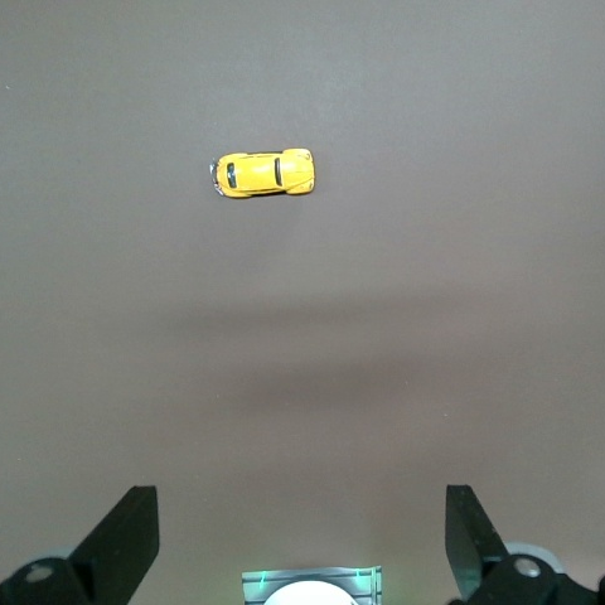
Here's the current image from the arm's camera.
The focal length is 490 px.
<question>In the camera's picture, would you move the gripper up or down to point at the yellow beetle car?
A: down B: up</question>
<answer>B</answer>
<question>Depth estimate for the yellow beetle car, please.
A: 25.0cm B: 51.6cm C: 35.9cm D: 74.2cm</question>
<answer>B</answer>
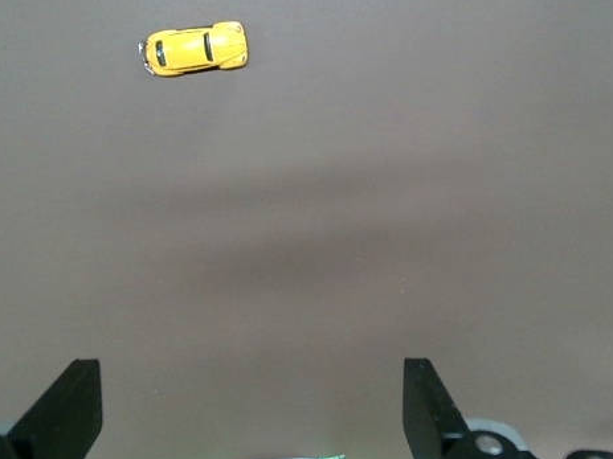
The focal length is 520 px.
<question>In the camera's picture, would you move the gripper up or down to point at the yellow beetle car?
A: down B: up</question>
<answer>B</answer>
<question>Depth estimate for the yellow beetle car, please.
A: 25.2cm B: 52.4cm C: 36.3cm</question>
<answer>B</answer>
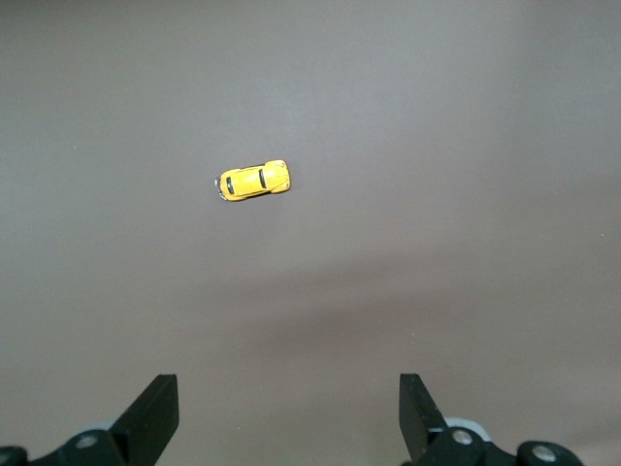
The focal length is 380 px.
<question>In the camera's picture, would you move the gripper up or down to point at the yellow beetle car?
A: down B: up</question>
<answer>B</answer>
<question>Depth estimate for the yellow beetle car, please.
A: 14.5cm B: 28.3cm C: 55.5cm D: 108.7cm</question>
<answer>C</answer>
